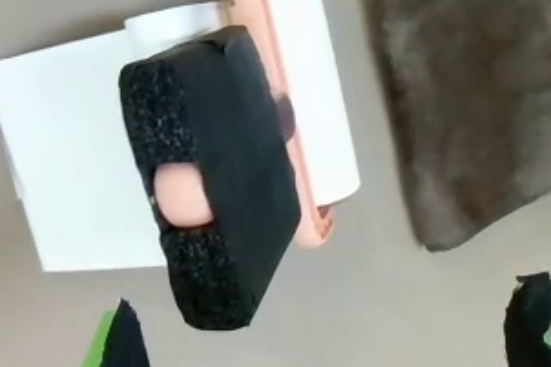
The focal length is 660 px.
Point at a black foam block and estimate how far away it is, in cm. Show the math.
Location: (196, 101)
Opposite edges: (180, 47), (257, 310)
Apparent span = sqrt((257 - 180)^2 + (310 - 47)^2) = 274 px
Actual span ≈ 8.0 cm
Depth = focal length * actual span / apparent span = 660 * 8.0 / 274 = 19.3 cm
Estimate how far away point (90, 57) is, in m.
0.268
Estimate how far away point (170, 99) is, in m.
0.175
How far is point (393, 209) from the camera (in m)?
0.399
